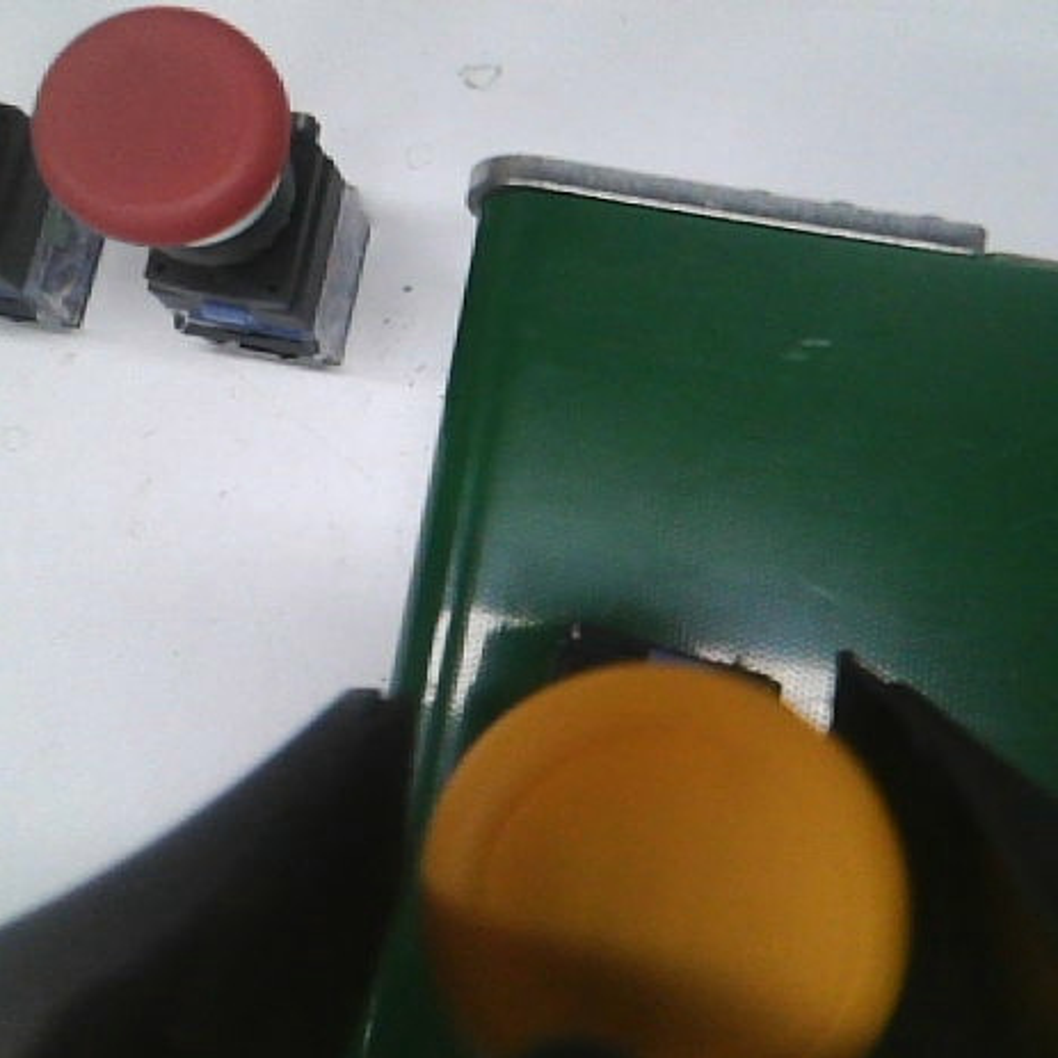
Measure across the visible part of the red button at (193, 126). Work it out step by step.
Real span ≈ 3.8 cm
Edge pixels: (33, 126), (289, 126)
Span in the image = 289 - 33 = 256 px
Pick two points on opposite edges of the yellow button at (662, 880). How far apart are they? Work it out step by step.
Real span ≈ 3.9 cm
Edge pixels: (423, 880), (906, 880)
Span in the image = 906 - 423 = 483 px
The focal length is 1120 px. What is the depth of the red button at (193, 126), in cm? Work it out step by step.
Depth = focal length * real span / span in the image = 1120 * 3.8 / 256 = 16.6 cm
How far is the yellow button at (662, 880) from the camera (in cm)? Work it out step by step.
Depth = focal length * real span / span in the image = 1120 * 3.9 / 483 = 9.0 cm
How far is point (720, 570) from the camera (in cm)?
16.8
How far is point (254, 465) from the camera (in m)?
0.239
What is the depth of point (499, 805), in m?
0.091
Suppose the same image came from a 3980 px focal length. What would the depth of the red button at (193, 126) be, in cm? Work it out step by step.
Depth = focal length * real span / span in the image = 3980 * 3.8 / 256 = 59.1 cm
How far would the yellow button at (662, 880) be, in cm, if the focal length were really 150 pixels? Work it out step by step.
Depth = focal length * real span / span in the image = 150 * 3.9 / 483 = 1.2 cm
